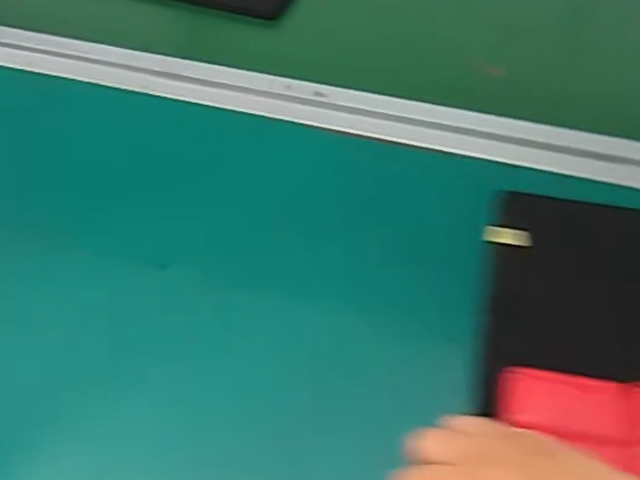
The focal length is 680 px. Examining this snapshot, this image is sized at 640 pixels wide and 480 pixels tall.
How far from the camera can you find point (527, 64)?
1004 mm

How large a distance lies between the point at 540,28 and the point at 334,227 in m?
0.688

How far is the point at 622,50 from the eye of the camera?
3.101 ft

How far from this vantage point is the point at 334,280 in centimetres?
42.9

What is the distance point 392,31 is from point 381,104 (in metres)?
0.539

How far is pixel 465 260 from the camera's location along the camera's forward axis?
1.350 feet

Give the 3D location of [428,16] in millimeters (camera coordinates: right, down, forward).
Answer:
(164, -334, 967)

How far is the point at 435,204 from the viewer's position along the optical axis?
42.6 cm

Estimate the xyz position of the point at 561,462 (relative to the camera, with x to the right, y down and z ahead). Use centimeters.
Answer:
(10.0, 8.8, 28.9)

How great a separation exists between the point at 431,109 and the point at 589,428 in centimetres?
23.6

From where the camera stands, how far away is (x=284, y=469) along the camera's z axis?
409mm

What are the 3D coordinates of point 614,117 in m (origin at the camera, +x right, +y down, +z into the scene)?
(0.469, -0.192, 1.018)

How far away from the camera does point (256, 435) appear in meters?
0.413

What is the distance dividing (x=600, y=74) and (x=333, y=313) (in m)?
0.759

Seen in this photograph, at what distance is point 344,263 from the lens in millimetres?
430

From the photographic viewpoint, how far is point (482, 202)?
0.420m

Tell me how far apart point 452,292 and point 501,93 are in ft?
2.329
